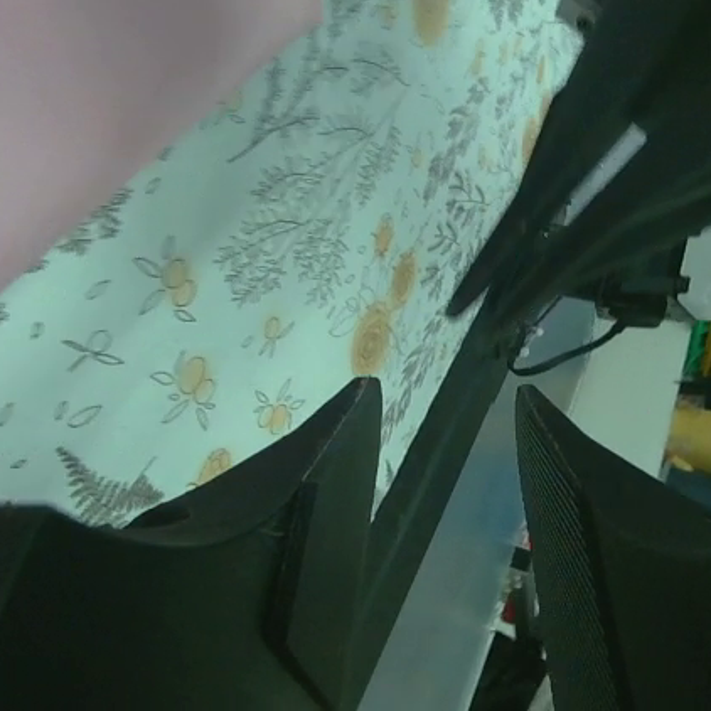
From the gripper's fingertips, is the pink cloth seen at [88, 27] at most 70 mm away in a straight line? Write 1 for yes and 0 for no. 0
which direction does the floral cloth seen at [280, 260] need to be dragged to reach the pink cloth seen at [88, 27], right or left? left
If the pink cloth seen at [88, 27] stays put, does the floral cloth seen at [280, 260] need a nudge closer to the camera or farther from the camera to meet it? closer
